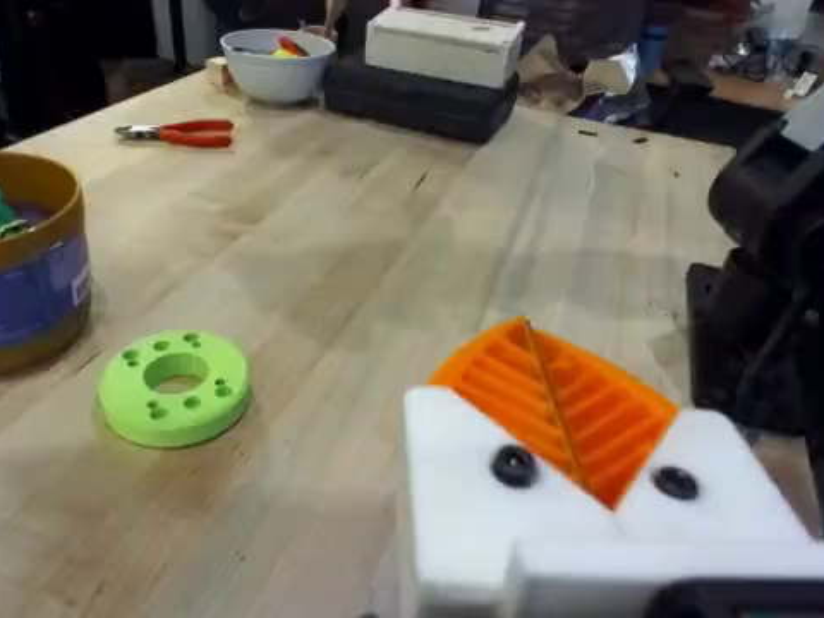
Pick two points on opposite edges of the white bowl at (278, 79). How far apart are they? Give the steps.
Real size: about 12.3 cm
Edge pixels: (229, 66), (325, 66)
Apparent size = 325 - 229 = 96 px
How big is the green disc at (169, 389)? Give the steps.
Real size: about 8.7 cm
Edge pixels: (98, 389), (249, 389)
Apparent size = 249 - 98 = 151 px
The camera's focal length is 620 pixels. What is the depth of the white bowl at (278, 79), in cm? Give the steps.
Depth = focal length * real size / apparent size = 620 * 12.3 / 96 = 79.4 cm
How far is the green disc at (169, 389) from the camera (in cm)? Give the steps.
Depth = focal length * real size / apparent size = 620 * 8.7 / 151 = 35.7 cm
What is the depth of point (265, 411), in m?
0.389
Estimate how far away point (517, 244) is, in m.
0.590
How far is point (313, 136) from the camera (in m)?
0.772
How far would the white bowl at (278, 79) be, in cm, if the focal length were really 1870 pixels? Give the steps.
Depth = focal length * real size / apparent size = 1870 * 12.3 / 96 = 239.6 cm
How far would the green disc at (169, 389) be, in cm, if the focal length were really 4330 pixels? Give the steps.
Depth = focal length * real size / apparent size = 4330 * 8.7 / 151 = 249.5 cm
